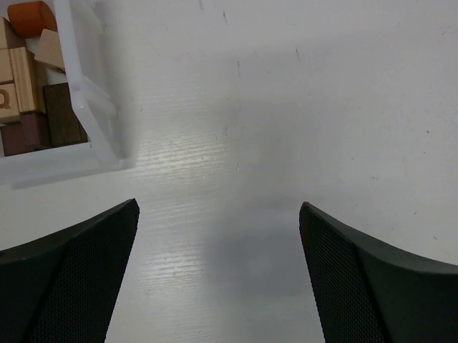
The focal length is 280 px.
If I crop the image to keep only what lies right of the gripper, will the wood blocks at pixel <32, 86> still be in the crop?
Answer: no
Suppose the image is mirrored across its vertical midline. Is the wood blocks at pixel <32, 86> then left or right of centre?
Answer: right
